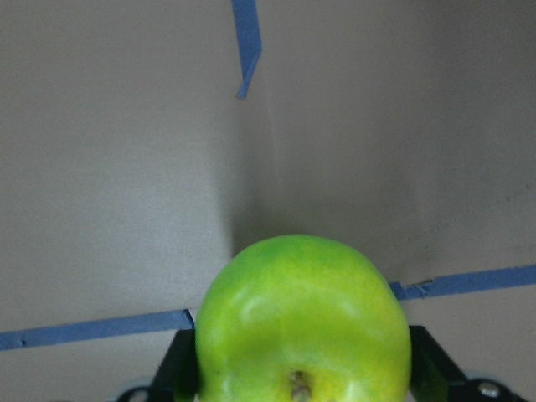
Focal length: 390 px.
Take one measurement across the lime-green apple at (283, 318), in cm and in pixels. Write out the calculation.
Real size ~ 7.6 cm
Opposite edges: (197, 318), (405, 318)
Size in pixels = 405 - 197 = 208 px
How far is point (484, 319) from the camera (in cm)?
18.4
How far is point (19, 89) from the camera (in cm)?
17.1
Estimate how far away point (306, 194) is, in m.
0.175
